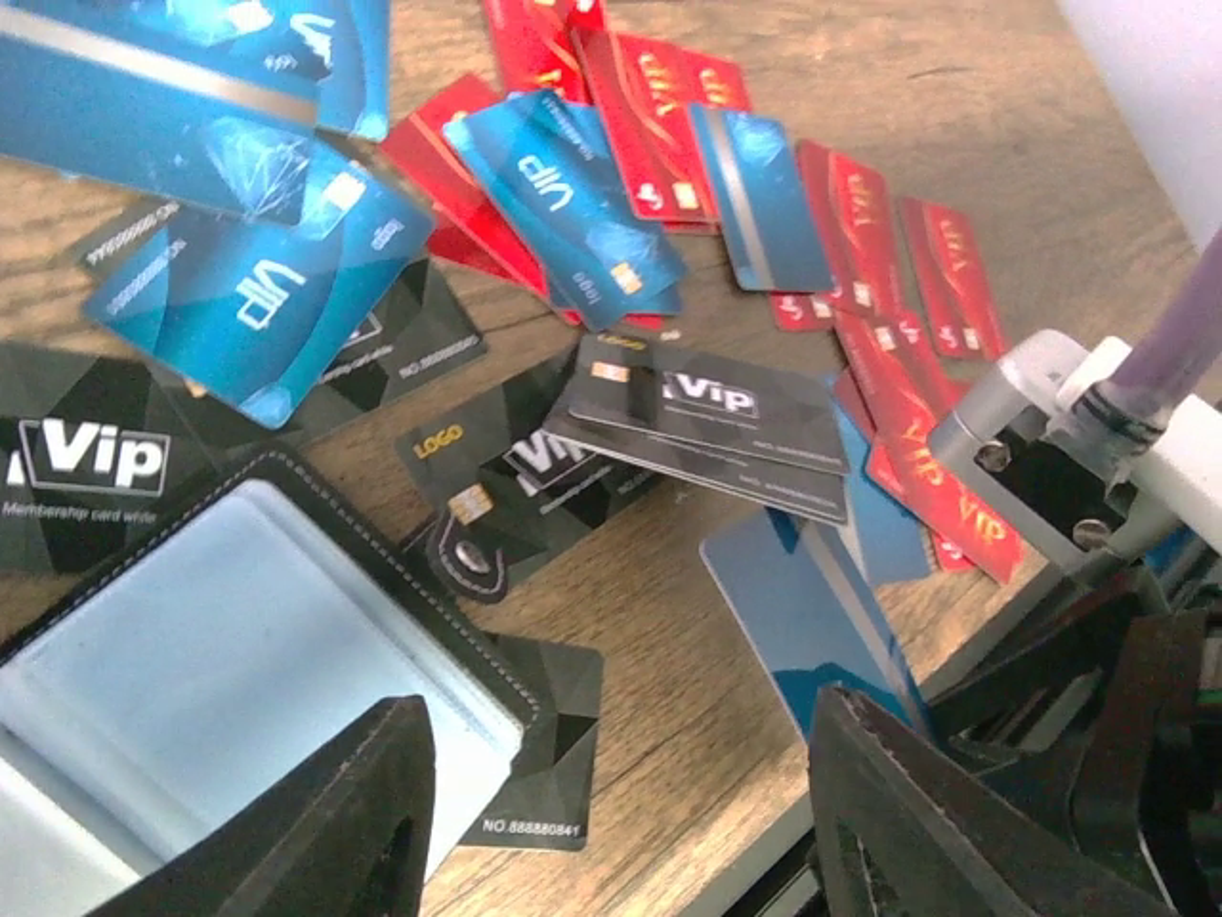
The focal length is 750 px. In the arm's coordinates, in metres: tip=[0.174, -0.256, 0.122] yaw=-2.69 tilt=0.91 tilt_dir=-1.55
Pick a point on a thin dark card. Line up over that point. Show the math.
Thin dark card: at (634, 383)
Spot straight below the gripper: (413, 743)
Offset right in the image ≈ 0.053 m
Offset up in the image ≈ 0.102 m
Image right, in the arm's axes = (cos(yaw), sin(yaw)) = (cos(-2.69), sin(-2.69)) = (-0.900, -0.436)
Image up, in the arm's axes = (-sin(yaw), cos(yaw)) = (0.436, -0.900)
Move = offset right × image right + offset up × image up = 0.053 × (-0.900, -0.436) + 0.102 × (0.436, -0.900) = (-0.003, -0.115) m
New position = tip + move = (0.174, -0.256) + (-0.003, -0.115) = (0.171, -0.371) m
Length of the move = √((-0.003)² + (-0.115)²) = 0.115 m
Already lined up (within 0.02 m)? 0.115 ≥ 0.02, so no
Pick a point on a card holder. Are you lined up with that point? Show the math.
Card holder: at (210, 658)
Spot straight below the gripper: (413, 743)
Offset right in the image ≈ -0.049 m
Offset up in the image ≈ 0.017 m
Image right, in the arm's axes = (cos(yaw), sin(yaw)) = (cos(-2.69), sin(-2.69)) = (-0.900, -0.436)
Image up, in the arm's axes = (-sin(yaw), cos(yaw)) = (0.436, -0.900)
Move = offset right × image right + offset up × image up = -0.049 × (-0.900, -0.436) + 0.017 × (0.436, -0.900) = (0.052, 0.006) m
New position = tip + move = (0.174, -0.256) + (0.052, 0.006) = (0.226, -0.250) m
Length of the move = √(0.052² + 0.006²) = 0.052 m
Lined up (within 0.02 m)? 0.052 ≥ 0.02, so no
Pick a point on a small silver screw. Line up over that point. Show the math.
Small silver screw: at (995, 457)
Spot straight below the gripper: (413, 743)
Offset right in the image ≈ 0.070 m
Offset up in the image ≈ 0.046 m
Image right, in the arm's axes = (cos(yaw), sin(yaw)) = (cos(-2.69), sin(-2.69)) = (-0.900, -0.436)
Image up, in the arm's axes = (-sin(yaw), cos(yaw)) = (0.436, -0.900)
Move = offset right × image right + offset up × image up = 0.070 × (-0.900, -0.436) + 0.046 × (0.436, -0.900) = (-0.043, -0.072) m
New position = tip + move = (0.174, -0.256) + (-0.043, -0.072) = (0.131, -0.328) m
Length of the move = √((-0.043)² + (-0.072)²) = 0.084 m
Already lined up (within 0.02 m)? 0.084 ≥ 0.02, so no
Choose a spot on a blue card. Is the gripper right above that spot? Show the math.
Blue card: at (770, 230)
Spot straight below the gripper: (413, 743)
Offset right in the image ≈ 0.129 m
Offset up in the image ≈ 0.199 m
Image right, in the arm's axes = (cos(yaw), sin(yaw)) = (cos(-2.69), sin(-2.69)) = (-0.900, -0.436)
Image up, in the arm's axes = (-sin(yaw), cos(yaw)) = (0.436, -0.900)
Move = offset right × image right + offset up × image up = 0.129 × (-0.900, -0.436) + 0.199 × (0.436, -0.900) = (-0.029, -0.235) m
New position = tip + move = (0.174, -0.256) + (-0.029, -0.235) = (0.145, -0.491) m
Length of the move = √((-0.029)² + (-0.235)²) = 0.237 m
Lined up (within 0.02 m)? 0.237 ≥ 0.02, so no
